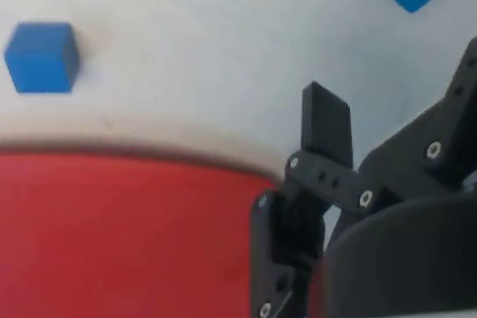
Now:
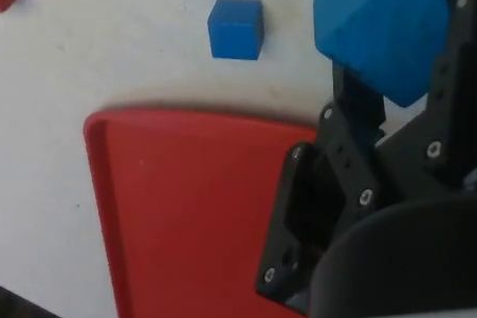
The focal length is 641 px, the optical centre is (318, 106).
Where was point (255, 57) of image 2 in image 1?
[69, 88]
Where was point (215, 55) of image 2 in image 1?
[20, 90]
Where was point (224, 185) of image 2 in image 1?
[66, 223]
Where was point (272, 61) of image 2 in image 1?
[93, 90]
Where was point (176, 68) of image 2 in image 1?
out of view
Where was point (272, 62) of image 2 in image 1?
[94, 91]
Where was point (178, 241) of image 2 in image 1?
[24, 285]
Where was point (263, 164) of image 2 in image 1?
[106, 197]
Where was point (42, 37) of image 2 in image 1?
out of view
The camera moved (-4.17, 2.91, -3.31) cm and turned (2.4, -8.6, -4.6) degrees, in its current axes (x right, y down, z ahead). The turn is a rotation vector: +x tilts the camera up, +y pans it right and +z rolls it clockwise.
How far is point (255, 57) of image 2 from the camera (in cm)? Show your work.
In image 1: (69, 88)
Lens distortion: small
Corrected for the turn = (69, 88) rotated by (-2.4, 8.6, 4.6) degrees = (176, 100)
Parallax in x = 176 - 255 = -79 px
Pixels from centre = 176 - 318 = -142 px
Depth = (focal length · move right - pixels from centre · move ahead) / parallax = (641 · (-4.17) - (-142) · (-3.31)) / (-79) = (-2672.97 - 470.02) / (-79) = -3142.99 / (-79) = 39.8 cm
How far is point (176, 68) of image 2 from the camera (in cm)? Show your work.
In image 1: out of view, so can't triangulate
Depth ≈ 45.2 cm
